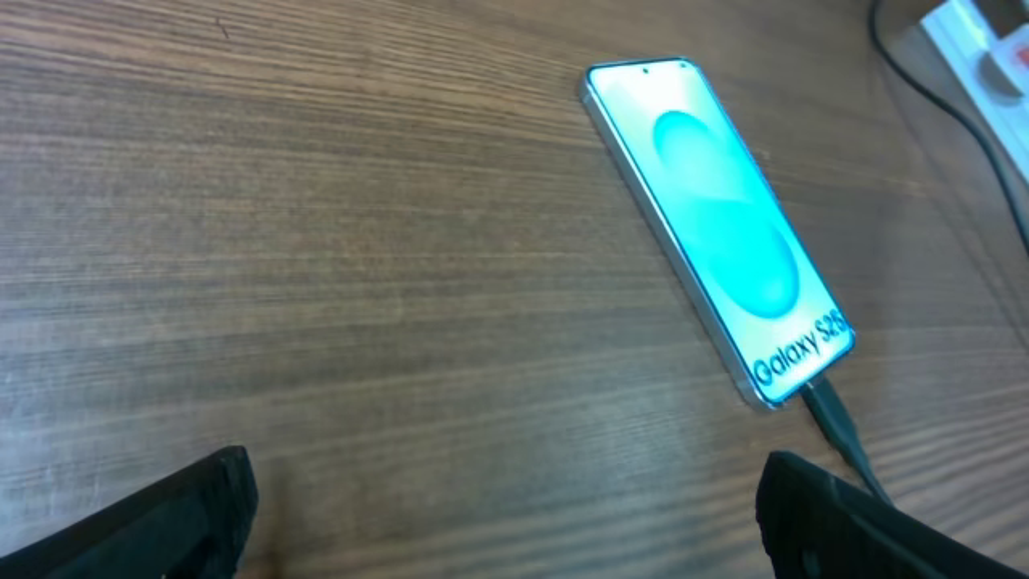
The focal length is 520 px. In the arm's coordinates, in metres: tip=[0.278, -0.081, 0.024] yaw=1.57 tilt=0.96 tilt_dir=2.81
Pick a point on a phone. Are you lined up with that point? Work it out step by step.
Phone: at (780, 332)
Spot straight below the gripper: (442, 489)
Error right in the image ≈ 0.126 m
Error up in the image ≈ 0.060 m
Image right, in the arm's axes = (cos(yaw), sin(yaw)) = (cos(1.57), sin(1.57)) = (0.001, 1.000)
Image up, in the arm's axes = (-sin(yaw), cos(yaw)) = (-1.000, 0.001)
Move = error right × image right + error up × image up = 0.126 × (0.001, 1.000) + 0.060 × (-1.000, 0.001) = (-0.060, 0.126) m
New position = tip + move = (0.278, -0.081) + (-0.060, 0.126) = (0.218, 0.045) m
Length of the move = √((-0.060)² + 0.126²) = 0.140 m
Lined up (within 0.02 m)? 0.140 ≥ 0.02, so no
